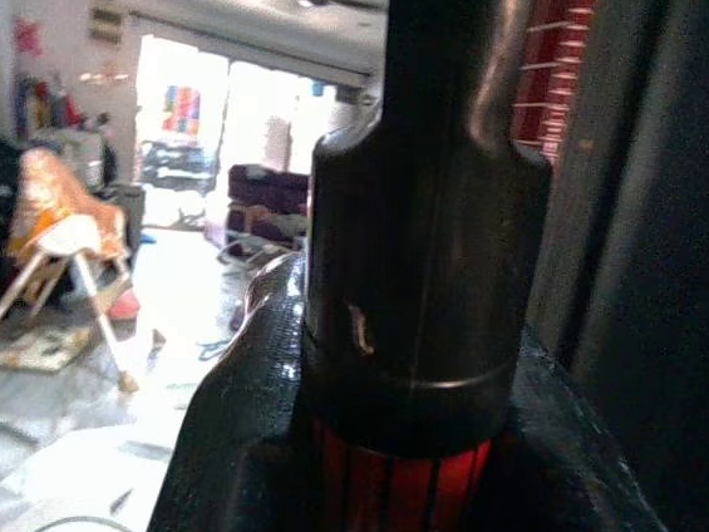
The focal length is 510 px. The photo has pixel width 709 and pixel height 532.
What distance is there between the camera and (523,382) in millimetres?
63

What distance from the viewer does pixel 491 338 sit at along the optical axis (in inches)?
2.26

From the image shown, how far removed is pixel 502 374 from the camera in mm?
59

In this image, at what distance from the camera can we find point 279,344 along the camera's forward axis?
66 mm

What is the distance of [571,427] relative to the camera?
57 mm

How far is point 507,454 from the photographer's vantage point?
0.058 m

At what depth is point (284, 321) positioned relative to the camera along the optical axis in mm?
70

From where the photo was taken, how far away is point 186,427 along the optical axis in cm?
6.0
